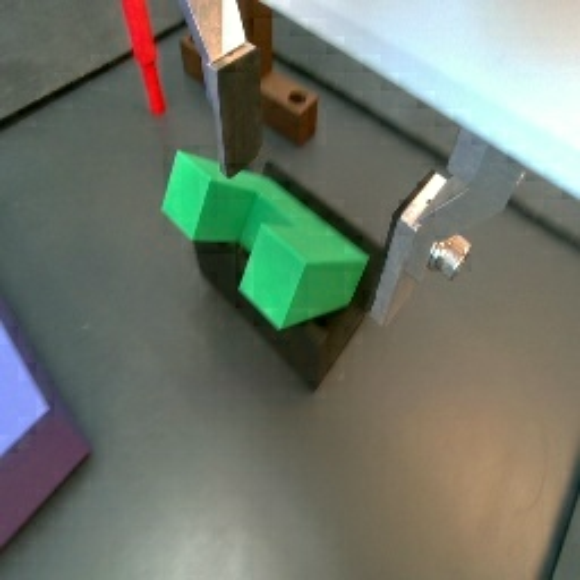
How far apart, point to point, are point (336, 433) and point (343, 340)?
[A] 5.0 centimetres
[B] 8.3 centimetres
[A] 5.0 centimetres
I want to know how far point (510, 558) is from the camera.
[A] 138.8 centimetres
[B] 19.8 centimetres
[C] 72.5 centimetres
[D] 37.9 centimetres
[B] 19.8 centimetres
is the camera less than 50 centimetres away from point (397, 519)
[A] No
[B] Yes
[B] Yes
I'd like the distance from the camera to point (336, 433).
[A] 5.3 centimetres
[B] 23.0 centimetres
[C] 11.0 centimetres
[B] 23.0 centimetres
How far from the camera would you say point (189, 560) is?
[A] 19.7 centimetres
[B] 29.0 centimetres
[A] 19.7 centimetres
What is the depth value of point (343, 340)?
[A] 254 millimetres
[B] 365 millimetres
[A] 254 millimetres
